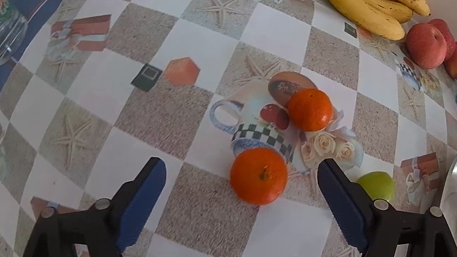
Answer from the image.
How wide is the orange at [258, 171] from the gripper's point of view? Use a full sentence.
The real width of the orange at [258, 171] is roughly 38 millimeters.
What's the distance to the orange at [258, 171] from the camera position? Use a full sentence.
The orange at [258, 171] is at a depth of 131 millimeters.
Need depth of the green fruit at [377, 184] from the camera. Use a full sentence.
The photo places the green fruit at [377, 184] at a depth of 138 millimeters.
